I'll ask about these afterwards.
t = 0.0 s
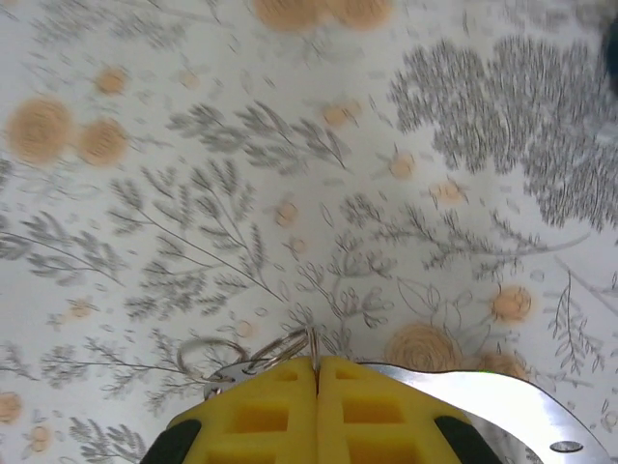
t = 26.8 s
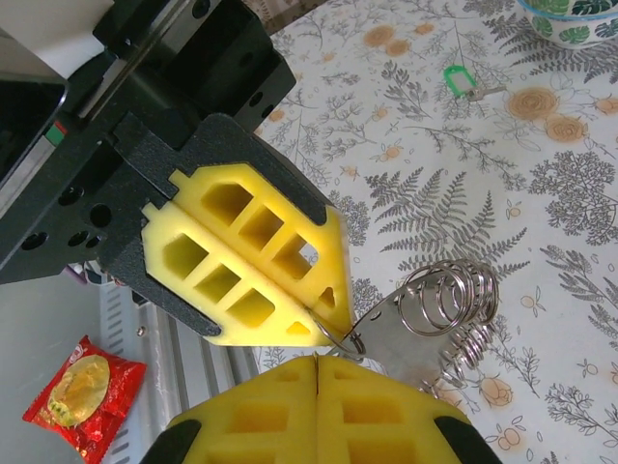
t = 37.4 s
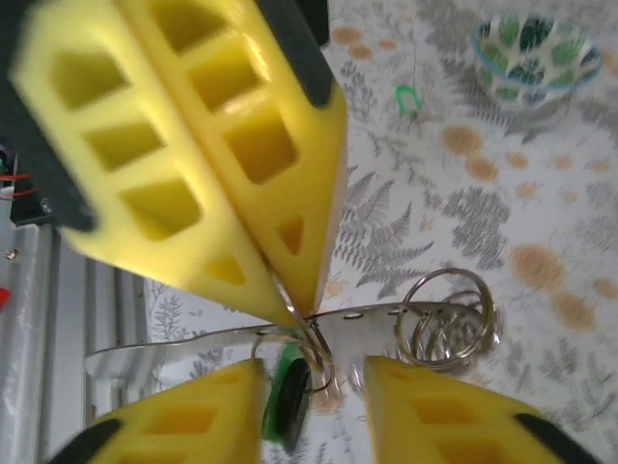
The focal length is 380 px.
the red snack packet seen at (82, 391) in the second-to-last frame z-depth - 32.8 cm
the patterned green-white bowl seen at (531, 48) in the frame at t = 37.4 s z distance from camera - 41.5 cm
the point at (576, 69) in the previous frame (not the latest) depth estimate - 33.9 cm
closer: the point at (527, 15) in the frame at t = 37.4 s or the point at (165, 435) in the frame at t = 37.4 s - The point at (165, 435) in the frame at t = 37.4 s
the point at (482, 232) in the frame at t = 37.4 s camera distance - 32.4 cm
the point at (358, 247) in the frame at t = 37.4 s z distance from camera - 31.8 cm
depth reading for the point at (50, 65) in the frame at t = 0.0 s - 23.0 cm
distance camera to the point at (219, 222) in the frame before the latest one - 9.6 cm
